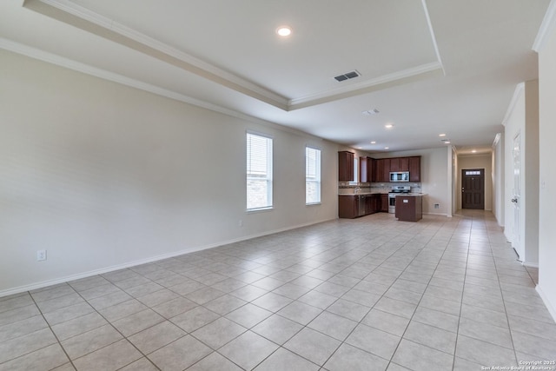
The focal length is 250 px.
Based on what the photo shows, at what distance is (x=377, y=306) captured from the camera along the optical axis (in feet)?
8.22

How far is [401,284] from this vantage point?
10.0 feet

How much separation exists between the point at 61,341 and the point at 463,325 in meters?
3.29

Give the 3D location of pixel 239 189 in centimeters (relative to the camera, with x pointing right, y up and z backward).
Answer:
(-83, -9, -536)

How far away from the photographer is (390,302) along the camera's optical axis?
258 cm

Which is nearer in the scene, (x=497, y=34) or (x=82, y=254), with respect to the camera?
(x=497, y=34)

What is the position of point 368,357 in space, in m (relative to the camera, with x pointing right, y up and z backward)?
(0.64, -1.21, -1.76)

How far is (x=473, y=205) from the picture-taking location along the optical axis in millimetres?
12070

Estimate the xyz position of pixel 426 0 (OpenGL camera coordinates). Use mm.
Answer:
(1226, 1531, -2078)

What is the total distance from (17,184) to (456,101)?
6.49 m

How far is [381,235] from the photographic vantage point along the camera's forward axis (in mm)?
5867

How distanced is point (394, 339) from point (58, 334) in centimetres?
272

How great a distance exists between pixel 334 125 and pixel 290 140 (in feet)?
3.95

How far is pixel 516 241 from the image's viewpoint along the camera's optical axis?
443 cm

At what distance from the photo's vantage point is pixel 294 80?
403 cm

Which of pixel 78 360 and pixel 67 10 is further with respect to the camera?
pixel 67 10

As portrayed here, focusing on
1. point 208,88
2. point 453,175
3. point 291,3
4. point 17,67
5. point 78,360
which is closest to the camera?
point 78,360

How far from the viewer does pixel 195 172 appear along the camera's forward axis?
4555mm

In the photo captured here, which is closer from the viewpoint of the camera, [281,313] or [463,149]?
[281,313]

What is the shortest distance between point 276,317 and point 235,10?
9.68ft

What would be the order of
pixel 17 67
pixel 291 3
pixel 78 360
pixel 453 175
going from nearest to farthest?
pixel 78 360, pixel 291 3, pixel 17 67, pixel 453 175

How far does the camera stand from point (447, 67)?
319cm

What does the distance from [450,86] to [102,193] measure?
206 inches
